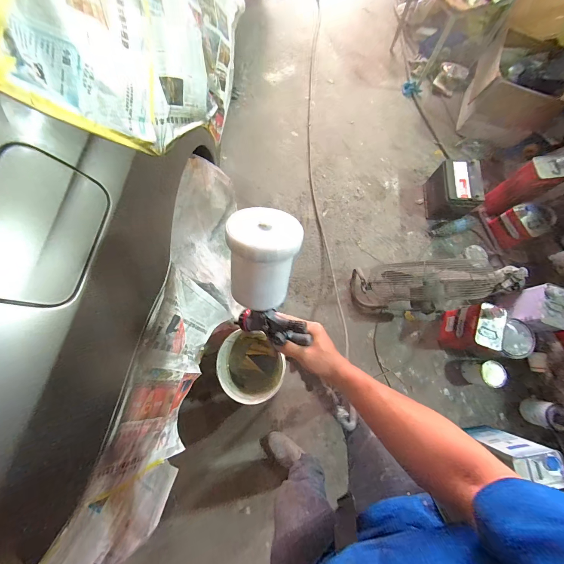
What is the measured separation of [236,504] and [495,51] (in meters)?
2.238

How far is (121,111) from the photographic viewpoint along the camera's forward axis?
0.508 m

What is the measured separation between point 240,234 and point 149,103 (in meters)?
0.457

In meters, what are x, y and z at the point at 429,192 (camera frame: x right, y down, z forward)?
(0.735, -0.445, 1.359)

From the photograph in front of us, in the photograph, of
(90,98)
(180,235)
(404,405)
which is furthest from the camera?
(180,235)

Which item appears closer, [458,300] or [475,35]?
[458,300]

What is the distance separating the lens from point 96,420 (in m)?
0.536

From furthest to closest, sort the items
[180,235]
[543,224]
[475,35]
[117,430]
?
1. [475,35]
2. [543,224]
3. [180,235]
4. [117,430]

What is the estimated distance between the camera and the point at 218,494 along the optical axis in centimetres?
112.8

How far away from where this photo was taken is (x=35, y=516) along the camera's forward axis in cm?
43.8

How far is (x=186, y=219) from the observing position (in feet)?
2.642

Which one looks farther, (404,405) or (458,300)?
(458,300)

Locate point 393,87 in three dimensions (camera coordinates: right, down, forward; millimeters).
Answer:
(619, -1079, 1510)

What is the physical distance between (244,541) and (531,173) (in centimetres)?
191.4

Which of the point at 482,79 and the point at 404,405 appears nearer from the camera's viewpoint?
the point at 404,405

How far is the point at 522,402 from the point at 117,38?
5.854 ft

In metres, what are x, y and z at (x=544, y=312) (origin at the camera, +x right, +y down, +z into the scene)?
(1.037, 0.121, 1.076)

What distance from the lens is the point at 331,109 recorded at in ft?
4.979

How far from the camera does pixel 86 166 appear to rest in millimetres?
472

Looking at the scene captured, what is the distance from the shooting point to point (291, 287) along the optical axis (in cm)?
131.3

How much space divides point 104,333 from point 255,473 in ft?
3.087

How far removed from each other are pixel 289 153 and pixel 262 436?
54.92 inches

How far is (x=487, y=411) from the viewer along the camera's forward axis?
1213 mm
